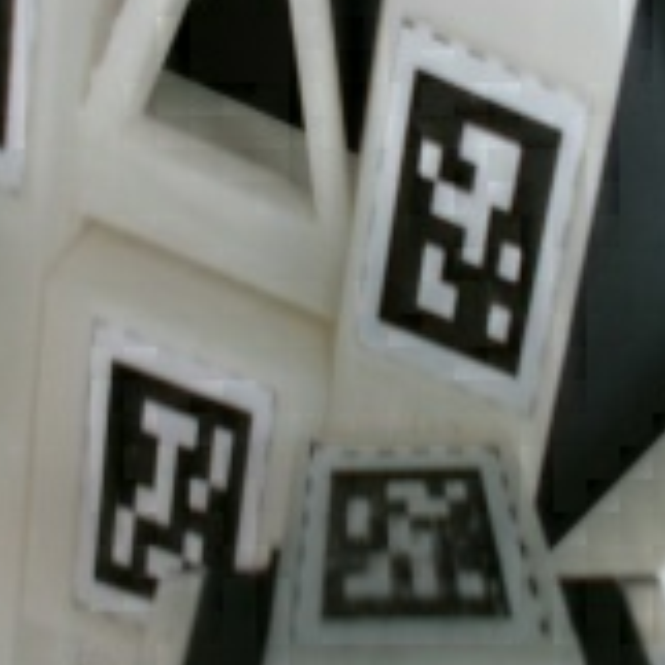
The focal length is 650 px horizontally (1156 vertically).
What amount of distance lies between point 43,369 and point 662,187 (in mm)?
159

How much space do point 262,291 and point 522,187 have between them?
40mm

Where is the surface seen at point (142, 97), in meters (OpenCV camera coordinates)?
(-0.029, -0.020, 0.100)

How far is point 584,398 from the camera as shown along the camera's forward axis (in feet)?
0.63

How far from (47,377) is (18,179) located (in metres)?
0.02

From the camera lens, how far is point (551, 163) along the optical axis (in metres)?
0.09

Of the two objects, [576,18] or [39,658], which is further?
[39,658]

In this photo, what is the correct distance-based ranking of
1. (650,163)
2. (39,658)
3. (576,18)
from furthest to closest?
(650,163), (39,658), (576,18)

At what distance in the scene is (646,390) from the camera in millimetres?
191

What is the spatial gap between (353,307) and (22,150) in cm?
4.9

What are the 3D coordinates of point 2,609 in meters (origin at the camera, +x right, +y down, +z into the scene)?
(-0.052, 0.024, 0.107)

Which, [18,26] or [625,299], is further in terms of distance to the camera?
[625,299]

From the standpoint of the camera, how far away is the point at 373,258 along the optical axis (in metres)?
0.09

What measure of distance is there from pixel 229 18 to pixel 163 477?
9.4 cm

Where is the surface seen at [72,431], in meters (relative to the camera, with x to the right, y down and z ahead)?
(-0.039, 0.008, 0.101)

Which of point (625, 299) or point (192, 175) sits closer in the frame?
point (192, 175)

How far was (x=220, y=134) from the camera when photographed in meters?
0.11

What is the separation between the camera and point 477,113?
87 mm

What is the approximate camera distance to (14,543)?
0.345 ft

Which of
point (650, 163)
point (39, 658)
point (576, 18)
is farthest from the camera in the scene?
point (650, 163)

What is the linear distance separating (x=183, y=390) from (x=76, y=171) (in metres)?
0.03

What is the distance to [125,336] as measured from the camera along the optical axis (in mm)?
97

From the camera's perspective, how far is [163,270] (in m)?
0.10
